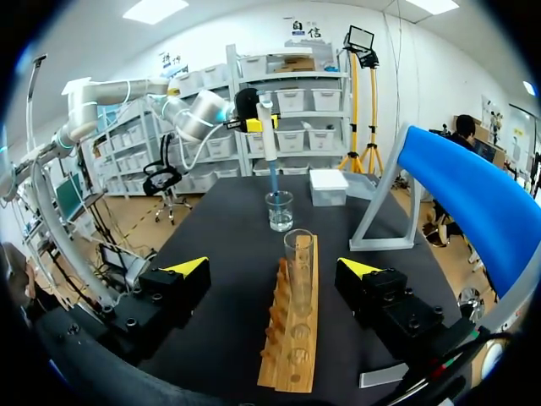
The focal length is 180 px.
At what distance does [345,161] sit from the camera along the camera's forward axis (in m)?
1.697

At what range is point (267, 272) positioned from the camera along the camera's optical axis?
1.080 feet

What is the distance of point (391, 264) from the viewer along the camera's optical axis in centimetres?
29.3

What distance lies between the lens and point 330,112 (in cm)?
157.0

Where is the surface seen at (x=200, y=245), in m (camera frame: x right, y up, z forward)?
(-0.183, -0.120, 0.409)

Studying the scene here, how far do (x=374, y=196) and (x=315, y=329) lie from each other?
25.1 centimetres

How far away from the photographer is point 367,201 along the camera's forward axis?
0.505m

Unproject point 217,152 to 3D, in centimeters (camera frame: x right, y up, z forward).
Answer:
(-62.4, 49.8, 187.3)

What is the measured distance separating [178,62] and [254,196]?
2.691m

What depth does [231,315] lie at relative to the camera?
250 millimetres

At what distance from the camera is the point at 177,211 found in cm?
200.4

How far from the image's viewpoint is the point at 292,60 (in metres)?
1.542

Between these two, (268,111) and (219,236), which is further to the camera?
(219,236)

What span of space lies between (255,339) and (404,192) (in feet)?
8.135

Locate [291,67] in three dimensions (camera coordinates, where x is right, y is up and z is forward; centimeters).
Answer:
(18.9, 142.3, 156.8)

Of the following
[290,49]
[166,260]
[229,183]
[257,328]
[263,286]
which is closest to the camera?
[257,328]

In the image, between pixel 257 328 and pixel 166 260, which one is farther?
pixel 166 260

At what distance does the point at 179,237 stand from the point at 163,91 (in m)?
0.599

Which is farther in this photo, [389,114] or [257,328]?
[389,114]

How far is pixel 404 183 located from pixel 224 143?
242.8 centimetres

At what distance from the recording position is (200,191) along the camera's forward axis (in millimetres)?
2200

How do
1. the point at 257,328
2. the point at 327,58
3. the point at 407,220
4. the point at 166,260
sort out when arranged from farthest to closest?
1. the point at 327,58
2. the point at 407,220
3. the point at 166,260
4. the point at 257,328

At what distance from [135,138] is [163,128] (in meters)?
0.680
